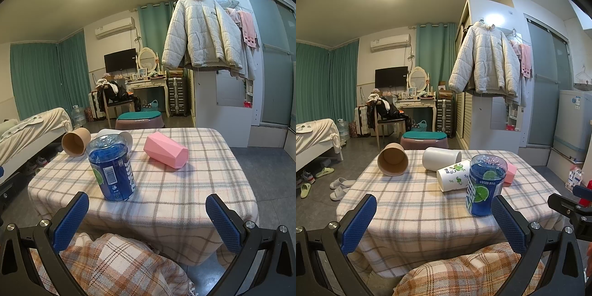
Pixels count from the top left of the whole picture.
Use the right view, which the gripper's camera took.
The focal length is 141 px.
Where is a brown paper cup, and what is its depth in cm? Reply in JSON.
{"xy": [392, 159], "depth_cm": 43.9}
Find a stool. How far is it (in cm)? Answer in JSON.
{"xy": [424, 139], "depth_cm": 90.9}
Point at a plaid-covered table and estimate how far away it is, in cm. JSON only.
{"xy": [416, 205], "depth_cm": 28.5}
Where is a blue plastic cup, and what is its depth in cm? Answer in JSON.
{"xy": [485, 185], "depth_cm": 22.3}
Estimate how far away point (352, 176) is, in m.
1.301
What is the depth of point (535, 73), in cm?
106.9
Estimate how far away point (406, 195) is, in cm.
31.4
